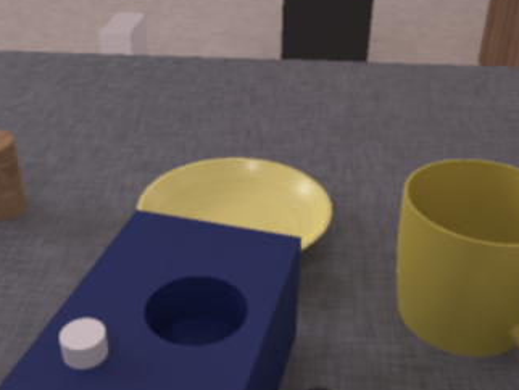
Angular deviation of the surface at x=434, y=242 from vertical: 1°
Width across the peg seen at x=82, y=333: 0.02 m
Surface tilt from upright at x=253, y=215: 90°
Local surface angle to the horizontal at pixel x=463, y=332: 82°
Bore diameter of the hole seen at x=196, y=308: 0.05 m
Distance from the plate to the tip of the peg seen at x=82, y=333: 0.01 m
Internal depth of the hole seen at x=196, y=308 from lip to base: 0.03 m
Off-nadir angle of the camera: 58°
